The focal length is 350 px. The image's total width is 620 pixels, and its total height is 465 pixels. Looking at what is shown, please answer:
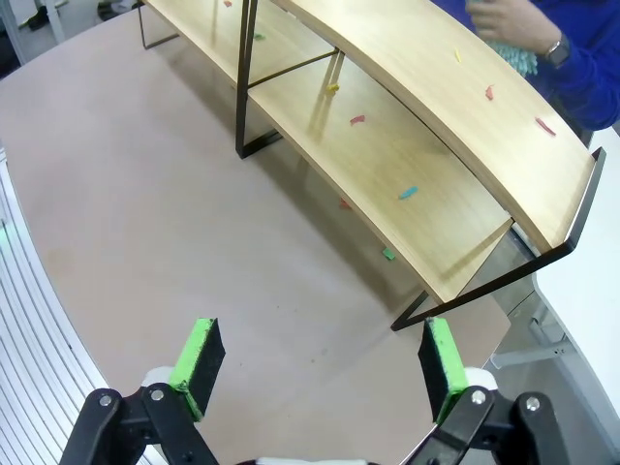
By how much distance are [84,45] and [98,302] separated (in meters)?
0.669

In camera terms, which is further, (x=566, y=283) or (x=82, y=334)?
(x=566, y=283)

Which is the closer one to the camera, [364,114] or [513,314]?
[364,114]

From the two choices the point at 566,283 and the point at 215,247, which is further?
the point at 566,283

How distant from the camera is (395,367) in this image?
520 millimetres

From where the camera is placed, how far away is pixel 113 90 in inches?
24.42

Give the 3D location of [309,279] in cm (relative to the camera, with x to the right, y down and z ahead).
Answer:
(-0.1, 6.3, 55.0)

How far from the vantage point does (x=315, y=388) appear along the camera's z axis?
0.485 m

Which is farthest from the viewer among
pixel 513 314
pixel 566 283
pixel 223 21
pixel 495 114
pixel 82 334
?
pixel 513 314

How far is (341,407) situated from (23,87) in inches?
37.95

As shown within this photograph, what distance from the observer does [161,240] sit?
0.525m

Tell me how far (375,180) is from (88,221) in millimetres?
465

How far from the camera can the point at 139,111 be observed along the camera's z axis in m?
0.610

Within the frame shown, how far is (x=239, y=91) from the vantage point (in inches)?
18.36

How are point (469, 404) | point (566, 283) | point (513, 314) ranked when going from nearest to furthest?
point (469, 404), point (566, 283), point (513, 314)

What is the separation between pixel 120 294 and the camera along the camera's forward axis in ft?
1.572

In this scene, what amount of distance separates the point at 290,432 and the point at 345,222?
0.353 metres

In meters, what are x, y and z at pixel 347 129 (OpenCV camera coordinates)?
(0.052, -0.154, 0.472)

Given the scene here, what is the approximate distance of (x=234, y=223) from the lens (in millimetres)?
561

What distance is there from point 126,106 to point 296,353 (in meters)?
0.575

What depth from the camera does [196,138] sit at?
61.0 centimetres

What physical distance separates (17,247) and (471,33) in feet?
3.024

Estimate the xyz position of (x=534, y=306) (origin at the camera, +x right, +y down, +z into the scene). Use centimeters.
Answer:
(105.6, 31.7, 139.7)
